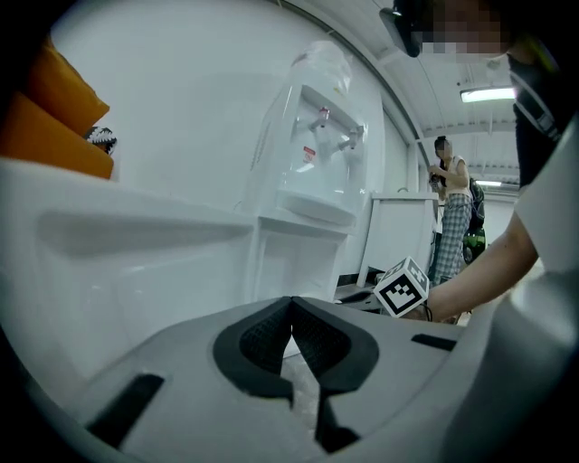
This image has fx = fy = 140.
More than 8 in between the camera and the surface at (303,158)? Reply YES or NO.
YES.
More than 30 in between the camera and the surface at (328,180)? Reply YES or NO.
NO.
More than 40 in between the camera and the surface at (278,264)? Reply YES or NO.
NO.
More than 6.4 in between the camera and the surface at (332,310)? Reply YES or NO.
NO.
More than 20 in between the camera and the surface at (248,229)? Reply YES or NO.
NO.
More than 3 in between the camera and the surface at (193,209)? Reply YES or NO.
YES.
